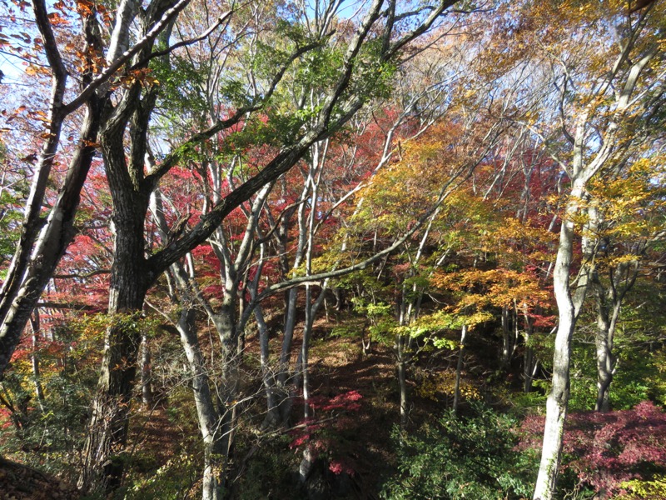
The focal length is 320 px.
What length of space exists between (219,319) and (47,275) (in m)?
3.40

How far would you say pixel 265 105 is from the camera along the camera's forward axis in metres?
5.40

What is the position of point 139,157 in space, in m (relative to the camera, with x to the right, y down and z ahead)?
(-2.40, -1.14, 3.96)

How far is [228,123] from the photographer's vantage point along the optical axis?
193 inches

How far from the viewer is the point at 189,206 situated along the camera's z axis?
8.34 metres

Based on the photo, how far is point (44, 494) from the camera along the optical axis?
2973 millimetres

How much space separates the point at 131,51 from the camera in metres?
2.31

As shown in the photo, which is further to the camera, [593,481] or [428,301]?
[428,301]

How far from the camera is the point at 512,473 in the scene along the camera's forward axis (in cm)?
593

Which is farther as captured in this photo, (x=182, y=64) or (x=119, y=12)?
(x=182, y=64)

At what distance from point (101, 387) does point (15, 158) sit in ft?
22.3

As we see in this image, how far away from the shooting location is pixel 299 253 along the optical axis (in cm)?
823

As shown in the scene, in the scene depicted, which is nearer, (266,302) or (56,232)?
(56,232)

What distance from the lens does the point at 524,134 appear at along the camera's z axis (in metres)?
12.1

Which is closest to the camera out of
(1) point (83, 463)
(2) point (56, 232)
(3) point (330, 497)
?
(2) point (56, 232)

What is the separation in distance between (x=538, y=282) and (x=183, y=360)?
9.14m

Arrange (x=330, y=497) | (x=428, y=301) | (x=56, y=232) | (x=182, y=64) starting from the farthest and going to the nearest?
(x=428, y=301)
(x=330, y=497)
(x=182, y=64)
(x=56, y=232)

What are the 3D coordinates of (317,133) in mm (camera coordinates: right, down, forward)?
(-191, -1439, 3967)

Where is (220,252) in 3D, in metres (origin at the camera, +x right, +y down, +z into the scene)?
(-2.53, 0.05, 7.18)

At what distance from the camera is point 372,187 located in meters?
7.97

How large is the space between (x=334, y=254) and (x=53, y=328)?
630 cm

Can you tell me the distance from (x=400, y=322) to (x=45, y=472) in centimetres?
716

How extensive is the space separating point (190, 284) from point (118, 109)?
3.98 m
